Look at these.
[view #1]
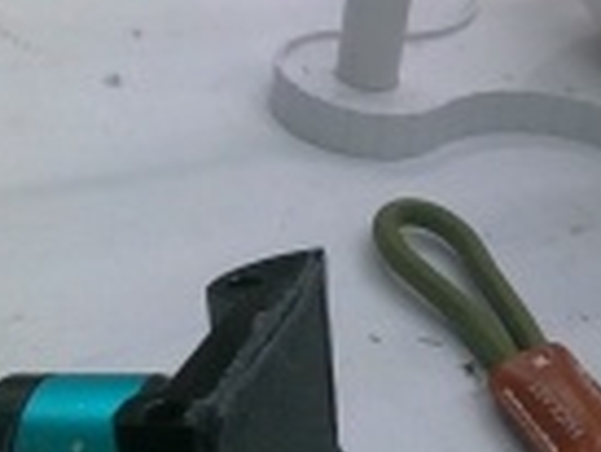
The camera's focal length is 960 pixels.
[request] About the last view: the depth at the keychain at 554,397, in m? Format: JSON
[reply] {"result_m": 0.204}
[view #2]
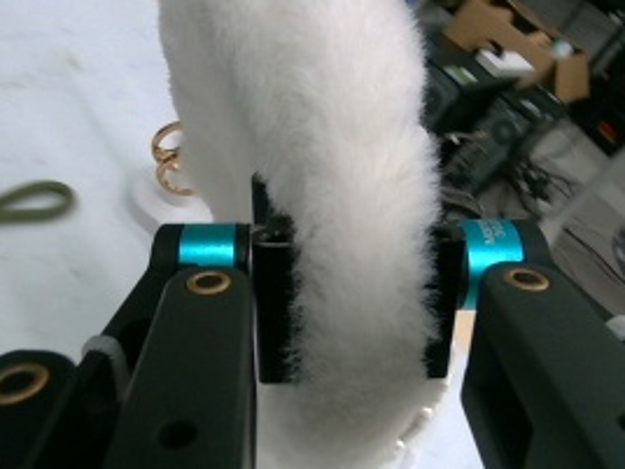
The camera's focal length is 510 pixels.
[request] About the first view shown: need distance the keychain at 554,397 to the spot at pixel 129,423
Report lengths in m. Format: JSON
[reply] {"result_m": 0.147}
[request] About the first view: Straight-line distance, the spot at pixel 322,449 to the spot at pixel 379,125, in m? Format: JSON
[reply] {"result_m": 0.206}
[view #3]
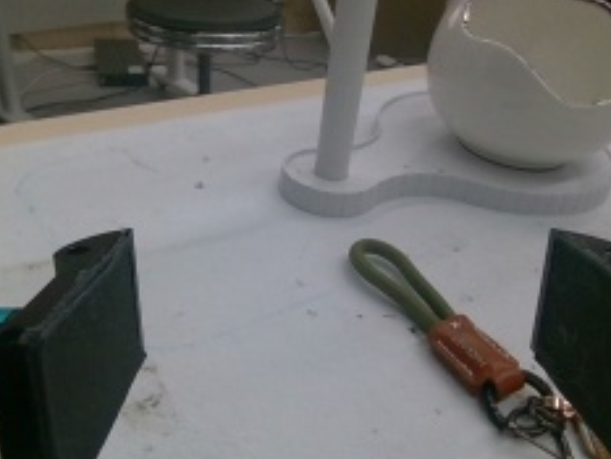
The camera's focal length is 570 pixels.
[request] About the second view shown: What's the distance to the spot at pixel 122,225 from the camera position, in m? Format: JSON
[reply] {"result_m": 0.331}
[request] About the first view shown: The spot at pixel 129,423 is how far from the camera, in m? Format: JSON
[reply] {"result_m": 0.076}
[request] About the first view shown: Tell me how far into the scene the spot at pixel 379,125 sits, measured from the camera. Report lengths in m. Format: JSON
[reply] {"result_m": 0.298}
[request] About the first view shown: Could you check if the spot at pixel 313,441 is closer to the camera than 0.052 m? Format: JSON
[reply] {"result": false}
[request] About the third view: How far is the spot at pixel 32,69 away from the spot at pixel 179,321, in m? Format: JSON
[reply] {"result_m": 2.255}
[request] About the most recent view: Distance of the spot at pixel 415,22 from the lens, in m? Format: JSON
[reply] {"result_m": 2.734}
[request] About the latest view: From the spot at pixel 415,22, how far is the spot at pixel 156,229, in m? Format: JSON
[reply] {"result_m": 2.689}
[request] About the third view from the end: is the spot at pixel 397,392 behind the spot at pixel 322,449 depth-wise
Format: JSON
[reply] {"result": true}
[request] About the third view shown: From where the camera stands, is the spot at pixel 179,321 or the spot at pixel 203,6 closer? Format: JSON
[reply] {"result": "spot at pixel 179,321"}
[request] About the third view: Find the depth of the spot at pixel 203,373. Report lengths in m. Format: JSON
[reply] {"result_m": 0.218}
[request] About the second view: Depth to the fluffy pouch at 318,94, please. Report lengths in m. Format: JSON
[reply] {"result_m": 0.092}
